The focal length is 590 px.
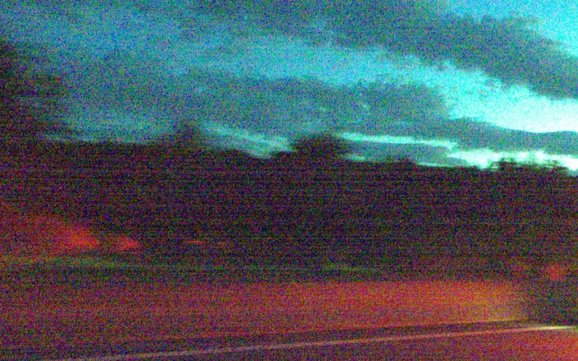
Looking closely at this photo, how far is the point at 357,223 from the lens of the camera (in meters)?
46.0

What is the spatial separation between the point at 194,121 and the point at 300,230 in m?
11.1

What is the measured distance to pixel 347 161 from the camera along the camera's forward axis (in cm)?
4487

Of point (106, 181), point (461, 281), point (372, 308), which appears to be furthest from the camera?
point (106, 181)

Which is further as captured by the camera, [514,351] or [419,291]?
[419,291]

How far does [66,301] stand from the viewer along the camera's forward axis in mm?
8877

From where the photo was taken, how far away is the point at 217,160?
46.7 metres

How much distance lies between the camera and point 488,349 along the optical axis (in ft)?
27.8

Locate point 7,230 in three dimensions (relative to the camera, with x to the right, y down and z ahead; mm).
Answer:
(-20365, 3662, 45818)

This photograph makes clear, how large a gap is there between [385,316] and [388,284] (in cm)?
64

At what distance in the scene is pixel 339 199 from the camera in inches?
1789

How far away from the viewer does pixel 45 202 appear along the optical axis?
5068 cm

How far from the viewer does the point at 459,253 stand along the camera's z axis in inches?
1720

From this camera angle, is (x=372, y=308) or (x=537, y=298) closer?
(x=537, y=298)

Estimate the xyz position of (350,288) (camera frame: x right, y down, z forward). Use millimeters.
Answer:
(1144, 1917, 10780)

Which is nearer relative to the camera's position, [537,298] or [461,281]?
[537,298]

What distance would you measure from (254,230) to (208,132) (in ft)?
28.8

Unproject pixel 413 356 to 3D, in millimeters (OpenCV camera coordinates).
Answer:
(1695, 2303, 7725)

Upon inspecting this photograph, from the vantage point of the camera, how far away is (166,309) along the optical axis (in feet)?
30.9

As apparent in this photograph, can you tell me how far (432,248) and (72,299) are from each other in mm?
37668

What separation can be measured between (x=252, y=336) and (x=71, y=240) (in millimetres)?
37371

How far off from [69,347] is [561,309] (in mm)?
7124

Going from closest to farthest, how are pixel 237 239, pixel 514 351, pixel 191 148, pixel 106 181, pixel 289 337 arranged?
1. pixel 514 351
2. pixel 289 337
3. pixel 237 239
4. pixel 191 148
5. pixel 106 181
